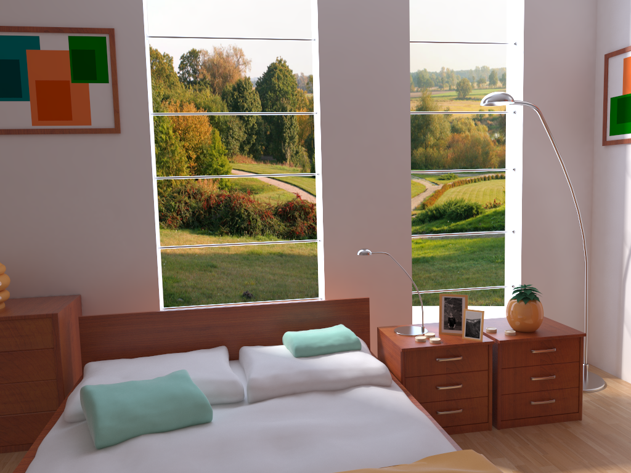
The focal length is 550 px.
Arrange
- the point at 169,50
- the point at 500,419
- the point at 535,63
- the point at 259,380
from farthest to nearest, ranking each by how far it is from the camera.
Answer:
1. the point at 169,50
2. the point at 535,63
3. the point at 500,419
4. the point at 259,380

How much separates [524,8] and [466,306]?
1.77 meters

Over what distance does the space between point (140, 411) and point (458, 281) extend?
3.79 meters

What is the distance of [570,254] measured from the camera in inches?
130

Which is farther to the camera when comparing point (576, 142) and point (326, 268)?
point (576, 142)

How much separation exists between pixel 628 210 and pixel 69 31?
3074 millimetres

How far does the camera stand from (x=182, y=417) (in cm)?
193

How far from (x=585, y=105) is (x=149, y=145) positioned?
2.50 m

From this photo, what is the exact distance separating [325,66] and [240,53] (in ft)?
7.18

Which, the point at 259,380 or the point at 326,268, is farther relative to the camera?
the point at 326,268

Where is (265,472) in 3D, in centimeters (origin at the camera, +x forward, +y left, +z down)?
(161, 15, 70)

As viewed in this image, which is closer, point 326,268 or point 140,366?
point 140,366

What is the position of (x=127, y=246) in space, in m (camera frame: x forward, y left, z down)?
(2.84, 0.98, 0.05)

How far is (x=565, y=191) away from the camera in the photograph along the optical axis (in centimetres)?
326

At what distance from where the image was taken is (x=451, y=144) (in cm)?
501

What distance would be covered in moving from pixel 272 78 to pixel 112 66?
2360mm

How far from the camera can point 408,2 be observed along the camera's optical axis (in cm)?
298

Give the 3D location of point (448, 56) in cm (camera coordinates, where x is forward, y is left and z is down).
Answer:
(494, -120, -162)

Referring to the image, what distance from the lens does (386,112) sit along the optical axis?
3.02m

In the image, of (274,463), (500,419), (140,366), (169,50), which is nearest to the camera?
(274,463)

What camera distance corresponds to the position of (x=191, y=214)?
193 inches

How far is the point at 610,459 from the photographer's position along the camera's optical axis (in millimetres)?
2244

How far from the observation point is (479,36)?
16.0 ft
